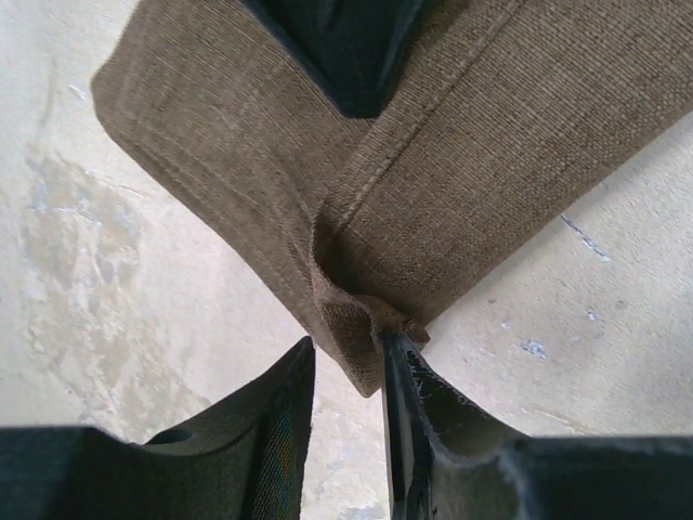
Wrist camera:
The straight-line distance between the surface at 90,138 and the surface at 138,385 is 130 mm.
In camera coordinates, the surface at 326,363 has a depth of 199 mm.
Of the surface at 246,397 and the surface at 170,423, nearest the camera position is the surface at 246,397.
Relative to the camera, the surface at 201,218 sits at a depth of 197 mm.
Measured from the camera, the farther of the surface at 90,138 and the surface at 691,94 is the surface at 90,138.
The camera depth at the surface at 138,385 is 260 mm.
